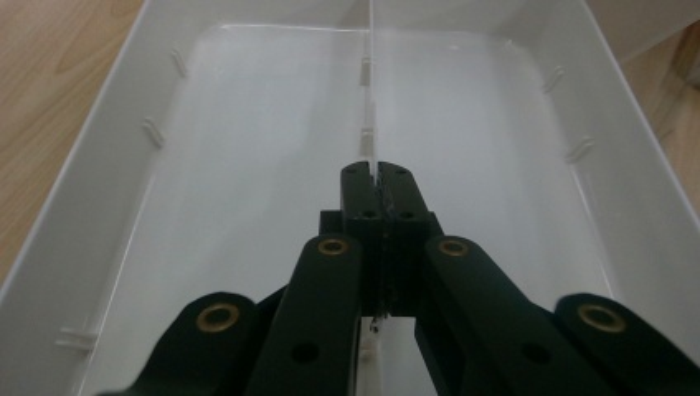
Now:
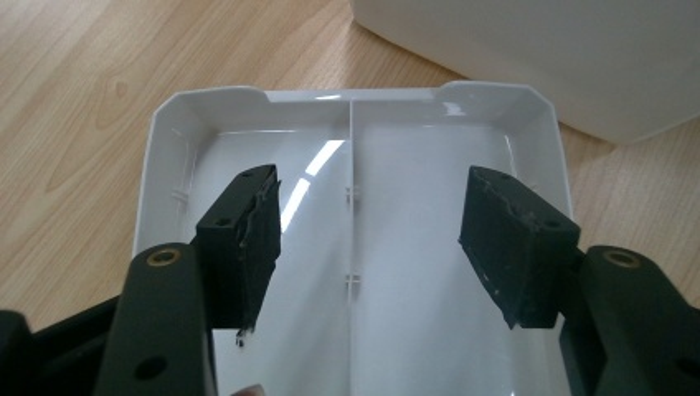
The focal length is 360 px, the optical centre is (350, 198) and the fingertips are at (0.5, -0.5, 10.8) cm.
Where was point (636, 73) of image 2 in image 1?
out of view
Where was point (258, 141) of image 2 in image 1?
[258, 38]
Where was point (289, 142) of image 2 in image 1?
[291, 43]
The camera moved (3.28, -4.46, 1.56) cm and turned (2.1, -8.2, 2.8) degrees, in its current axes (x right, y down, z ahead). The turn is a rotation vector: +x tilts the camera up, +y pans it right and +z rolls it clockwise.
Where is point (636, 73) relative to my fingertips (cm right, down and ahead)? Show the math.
In image 1: out of view, so can't triangulate
Estimated depth ≈ 12.7 cm
Right of the camera = (x - centre x) × depth / focal length = (636 - 350) × 12.7 / 360 = 10.1 cm
Down from the camera = (y - centre y) × depth / focal length = (73 - 198) × 12.7 / 360 = -4.4 cm
From the fingertips = (right, down, depth) - fingertips = (10.1, -4.4, 12.7) - (0.5, -0.5, 10.8) = (9.6, -3.9, 1.9) cm
Between the fingers? no
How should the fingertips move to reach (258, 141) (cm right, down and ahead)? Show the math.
In image 1: (258, 38)
Lens distortion: small
Without the rotation = (258, 38) rotated by (-2.1, 8.2, -2.8) degrees = (305, 61)
Disparity in y = 61 - 141 = -80 px
Pixels from centre = 61 - 198 = -137 px
Depth = (focal length × move down - pixels from centre × move ahead) / disparity = (360 × (-4.46) - (-137) × 1.56) / (-80) = (-1605.6 - (-213.72)) / (-80) = -1391.88 / (-80) = 17.4 cm
Right of the camera = (x - centre x) × depth / focal length = (258 - 350) × 17.4 / 360 = -4.4 cm
Down from the camera = (y - centre y) × depth / focal length = (141 - 198) × 17.4 / 360 = -2.8 cm
From the fingertips = (right, down, depth) - fingertips = (-4.4, -2.8, 17.4) - (0.5, -0.5, 10.8) = (-4.9, -2.3, 6.6) cm
Between the fingers? no
